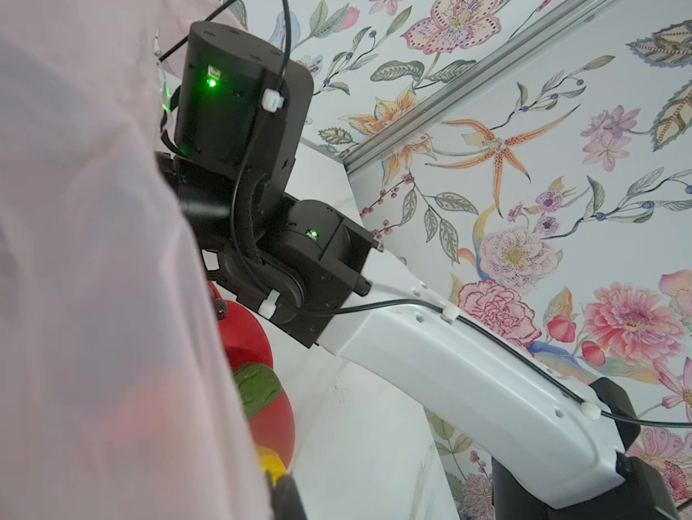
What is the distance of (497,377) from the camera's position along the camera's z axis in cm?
23.0

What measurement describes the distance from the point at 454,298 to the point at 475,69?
41.8 cm

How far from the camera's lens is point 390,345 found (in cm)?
22.9

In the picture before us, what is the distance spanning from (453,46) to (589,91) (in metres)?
0.24

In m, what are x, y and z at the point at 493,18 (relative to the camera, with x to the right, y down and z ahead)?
(0.241, -0.383, 0.732)

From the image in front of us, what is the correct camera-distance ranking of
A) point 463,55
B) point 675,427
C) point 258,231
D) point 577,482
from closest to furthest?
point 258,231 < point 577,482 < point 675,427 < point 463,55

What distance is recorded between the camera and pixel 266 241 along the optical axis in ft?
0.69

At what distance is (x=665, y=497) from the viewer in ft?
0.77

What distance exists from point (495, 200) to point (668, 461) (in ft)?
1.50

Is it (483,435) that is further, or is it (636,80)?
(636,80)

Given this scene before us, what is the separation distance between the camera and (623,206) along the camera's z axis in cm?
71.1

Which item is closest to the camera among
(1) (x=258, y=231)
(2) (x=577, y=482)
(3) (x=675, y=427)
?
(1) (x=258, y=231)

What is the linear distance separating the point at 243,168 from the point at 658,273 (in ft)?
2.35

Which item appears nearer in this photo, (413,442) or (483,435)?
(483,435)

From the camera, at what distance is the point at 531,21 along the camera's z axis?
0.77 meters

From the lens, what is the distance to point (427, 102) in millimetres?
859

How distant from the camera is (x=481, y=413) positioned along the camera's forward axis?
0.781 ft

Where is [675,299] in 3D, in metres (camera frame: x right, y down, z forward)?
(0.479, 0.059, 0.669)

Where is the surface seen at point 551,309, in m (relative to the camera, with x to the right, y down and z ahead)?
(0.348, 0.084, 0.743)

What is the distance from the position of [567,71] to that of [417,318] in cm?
71.7

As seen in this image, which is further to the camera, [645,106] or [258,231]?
[645,106]

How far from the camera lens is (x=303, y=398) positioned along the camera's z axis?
0.47 metres

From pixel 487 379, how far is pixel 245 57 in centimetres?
20.0
